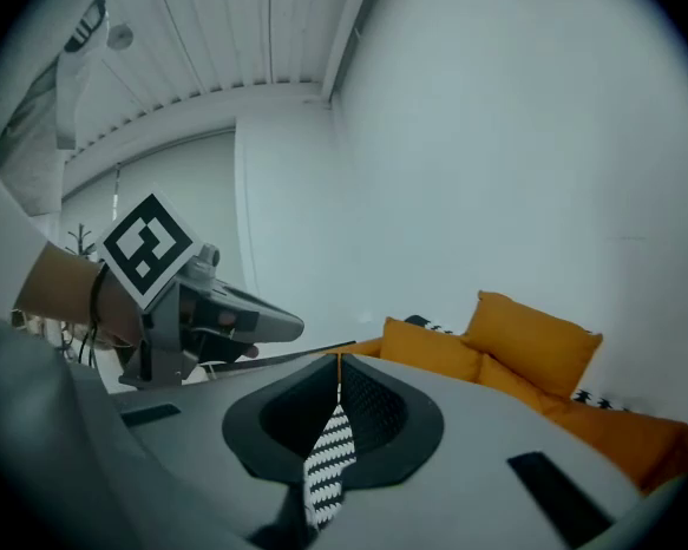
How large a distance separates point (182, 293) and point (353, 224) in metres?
1.551

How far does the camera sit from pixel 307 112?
4.748 ft

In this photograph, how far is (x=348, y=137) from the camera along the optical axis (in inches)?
54.48

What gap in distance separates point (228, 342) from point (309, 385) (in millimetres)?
107

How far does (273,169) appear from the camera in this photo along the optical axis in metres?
1.466

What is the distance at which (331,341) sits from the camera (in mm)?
1752

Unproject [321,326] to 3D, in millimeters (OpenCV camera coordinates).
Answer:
(-221, 507, 1718)

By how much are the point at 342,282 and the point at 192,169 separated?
2.023 meters

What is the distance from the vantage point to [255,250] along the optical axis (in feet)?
5.005

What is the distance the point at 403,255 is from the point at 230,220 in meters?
1.619

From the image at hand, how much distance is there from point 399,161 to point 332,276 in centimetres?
113.8

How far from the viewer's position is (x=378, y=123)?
0.939 meters

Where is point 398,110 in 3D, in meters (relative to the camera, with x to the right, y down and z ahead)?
(0.301, -0.910, 0.737)

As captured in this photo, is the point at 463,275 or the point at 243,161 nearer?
the point at 463,275

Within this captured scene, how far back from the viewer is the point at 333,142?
5.074 feet

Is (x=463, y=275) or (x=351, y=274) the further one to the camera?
(x=351, y=274)

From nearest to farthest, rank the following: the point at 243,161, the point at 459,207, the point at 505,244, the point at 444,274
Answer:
the point at 505,244
the point at 459,207
the point at 444,274
the point at 243,161

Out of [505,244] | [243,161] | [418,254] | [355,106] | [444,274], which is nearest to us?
[505,244]

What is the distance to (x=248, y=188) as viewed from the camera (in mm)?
1443

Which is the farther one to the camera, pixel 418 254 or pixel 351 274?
pixel 351 274

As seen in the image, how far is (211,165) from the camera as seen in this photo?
142.1cm

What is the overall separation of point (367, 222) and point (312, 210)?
590 millimetres

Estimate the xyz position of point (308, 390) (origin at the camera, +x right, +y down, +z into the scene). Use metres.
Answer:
(-0.018, 0.059, 0.083)
